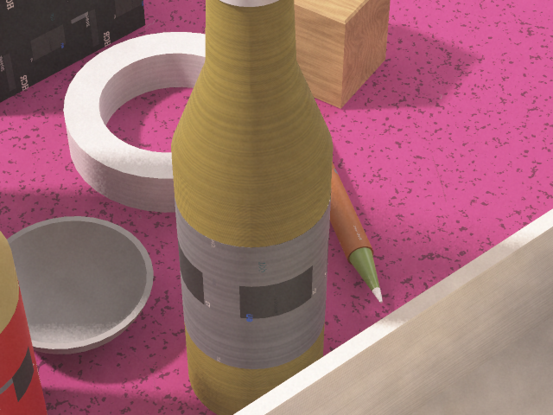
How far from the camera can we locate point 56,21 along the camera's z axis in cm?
69.5

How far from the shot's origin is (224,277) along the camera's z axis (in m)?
0.492

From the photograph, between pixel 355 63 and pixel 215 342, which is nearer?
pixel 215 342

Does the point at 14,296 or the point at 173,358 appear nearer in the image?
the point at 14,296

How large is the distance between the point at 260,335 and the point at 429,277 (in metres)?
0.131

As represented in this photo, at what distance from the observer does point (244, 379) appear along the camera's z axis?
53.8 centimetres

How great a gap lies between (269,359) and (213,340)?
24 millimetres

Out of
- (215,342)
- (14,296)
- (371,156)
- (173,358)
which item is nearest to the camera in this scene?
(14,296)

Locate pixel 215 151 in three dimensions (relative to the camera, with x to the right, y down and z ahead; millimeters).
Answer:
(-21, -20, 455)

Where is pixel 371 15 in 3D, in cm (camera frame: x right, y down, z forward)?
(5.0, -10.0, 68.1)

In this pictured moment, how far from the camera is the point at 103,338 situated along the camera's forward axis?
562 millimetres

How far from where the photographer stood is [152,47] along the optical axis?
0.697m

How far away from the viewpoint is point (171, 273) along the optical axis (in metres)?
0.619

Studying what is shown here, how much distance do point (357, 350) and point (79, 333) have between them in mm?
153

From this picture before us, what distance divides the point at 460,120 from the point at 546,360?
0.162 metres

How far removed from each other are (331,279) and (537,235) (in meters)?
0.117

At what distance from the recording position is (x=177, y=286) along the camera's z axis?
0.614m

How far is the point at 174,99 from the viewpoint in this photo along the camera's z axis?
70.4 cm

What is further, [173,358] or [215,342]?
[173,358]

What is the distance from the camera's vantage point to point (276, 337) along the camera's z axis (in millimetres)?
519

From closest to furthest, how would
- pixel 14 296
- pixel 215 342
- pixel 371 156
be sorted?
1. pixel 14 296
2. pixel 215 342
3. pixel 371 156

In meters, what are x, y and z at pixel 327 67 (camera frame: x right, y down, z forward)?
(0.027, -0.074, 0.683)

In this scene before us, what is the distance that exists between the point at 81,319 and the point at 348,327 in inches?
4.82
